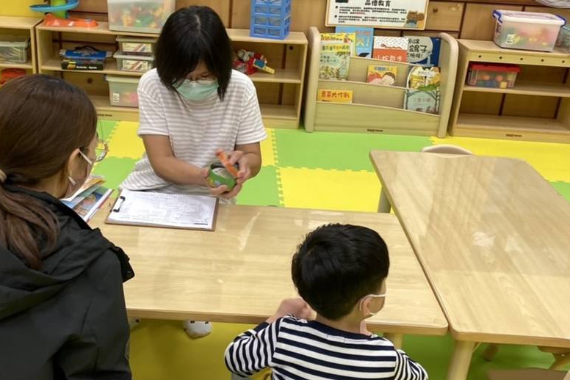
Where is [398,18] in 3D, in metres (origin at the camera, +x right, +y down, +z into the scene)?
(0.83, -1.26, 5.07)

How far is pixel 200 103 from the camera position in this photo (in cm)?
244

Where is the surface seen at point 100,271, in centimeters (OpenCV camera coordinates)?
(-34, 15, 123)

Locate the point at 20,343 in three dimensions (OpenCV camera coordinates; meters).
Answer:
(-0.45, 0.26, 1.13)

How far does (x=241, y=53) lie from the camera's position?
5.10 m

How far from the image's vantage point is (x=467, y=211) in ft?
8.27

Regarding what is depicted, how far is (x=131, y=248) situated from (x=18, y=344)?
0.88 meters

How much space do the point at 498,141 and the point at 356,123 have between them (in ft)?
3.58

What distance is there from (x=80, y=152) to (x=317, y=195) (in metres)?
2.76

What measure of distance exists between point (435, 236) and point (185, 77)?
3.24 ft

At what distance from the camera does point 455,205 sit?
2.56 metres

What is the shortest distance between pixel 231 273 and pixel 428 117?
3.53m

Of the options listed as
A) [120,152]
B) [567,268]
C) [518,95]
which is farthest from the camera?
[518,95]

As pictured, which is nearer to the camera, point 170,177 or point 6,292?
point 6,292

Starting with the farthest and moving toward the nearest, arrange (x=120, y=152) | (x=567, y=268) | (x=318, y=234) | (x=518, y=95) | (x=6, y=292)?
1. (x=518, y=95)
2. (x=120, y=152)
3. (x=567, y=268)
4. (x=318, y=234)
5. (x=6, y=292)

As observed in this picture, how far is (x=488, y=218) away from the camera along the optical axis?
2.48 m

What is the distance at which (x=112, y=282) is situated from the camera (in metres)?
1.25

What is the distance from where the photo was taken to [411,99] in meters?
5.17

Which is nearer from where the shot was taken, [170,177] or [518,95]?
[170,177]

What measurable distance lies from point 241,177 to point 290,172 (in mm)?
1976

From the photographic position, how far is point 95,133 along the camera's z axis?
1.42 meters

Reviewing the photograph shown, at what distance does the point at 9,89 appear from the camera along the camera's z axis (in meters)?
1.26
